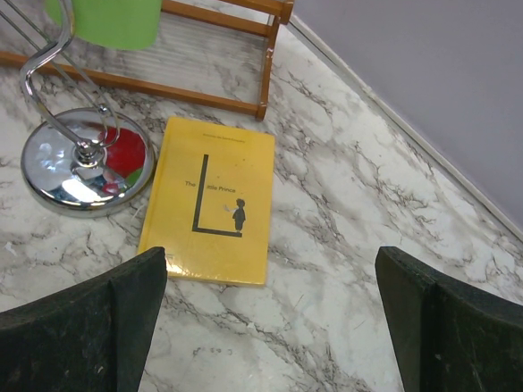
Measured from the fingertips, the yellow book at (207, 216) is 0.296 m away.
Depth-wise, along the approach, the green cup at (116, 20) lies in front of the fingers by 0.197 m.
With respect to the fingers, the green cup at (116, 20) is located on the left.
